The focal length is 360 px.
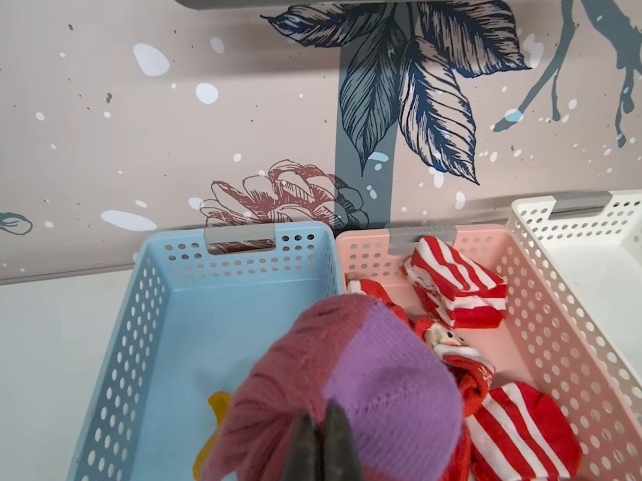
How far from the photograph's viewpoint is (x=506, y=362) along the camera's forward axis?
1.328 ft

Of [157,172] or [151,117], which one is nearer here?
[151,117]

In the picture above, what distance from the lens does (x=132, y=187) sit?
1.460ft

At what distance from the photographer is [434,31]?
0.398 metres

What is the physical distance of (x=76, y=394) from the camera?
37.0 centimetres

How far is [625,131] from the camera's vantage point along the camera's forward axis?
548 millimetres

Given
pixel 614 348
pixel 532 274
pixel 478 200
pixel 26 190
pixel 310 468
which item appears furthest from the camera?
pixel 478 200

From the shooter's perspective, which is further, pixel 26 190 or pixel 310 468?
pixel 26 190

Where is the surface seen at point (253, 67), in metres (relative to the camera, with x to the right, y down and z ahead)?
(-0.074, -0.178, 0.384)

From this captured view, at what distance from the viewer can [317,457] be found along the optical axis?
0.256 ft

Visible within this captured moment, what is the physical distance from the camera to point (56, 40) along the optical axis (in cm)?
32.9

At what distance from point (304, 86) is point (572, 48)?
1.125 feet

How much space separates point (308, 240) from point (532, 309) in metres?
0.252

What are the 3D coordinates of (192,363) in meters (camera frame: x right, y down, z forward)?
(-0.138, 0.122, 0.392)

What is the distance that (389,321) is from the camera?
117mm

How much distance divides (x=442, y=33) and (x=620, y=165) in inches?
16.09

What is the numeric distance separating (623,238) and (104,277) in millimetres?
715

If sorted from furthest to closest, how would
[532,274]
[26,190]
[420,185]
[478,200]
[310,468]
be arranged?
[478,200], [420,185], [26,190], [532,274], [310,468]

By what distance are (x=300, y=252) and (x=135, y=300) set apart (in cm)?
18.2

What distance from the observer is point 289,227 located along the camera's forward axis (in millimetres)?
415

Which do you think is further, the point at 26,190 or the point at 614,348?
the point at 26,190

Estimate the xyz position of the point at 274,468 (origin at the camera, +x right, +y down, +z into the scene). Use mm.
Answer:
(-12, 56, 97)

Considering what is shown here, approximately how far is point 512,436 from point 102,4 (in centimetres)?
51.4
